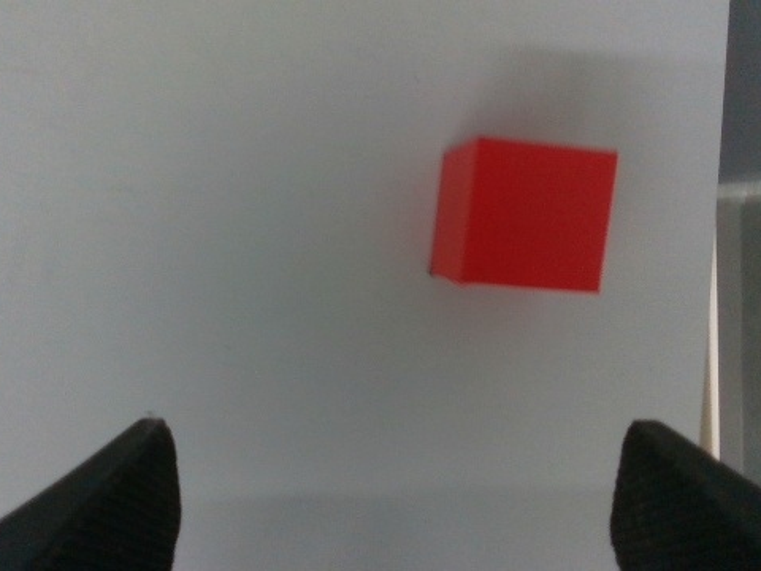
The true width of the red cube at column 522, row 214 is 6 centimetres.
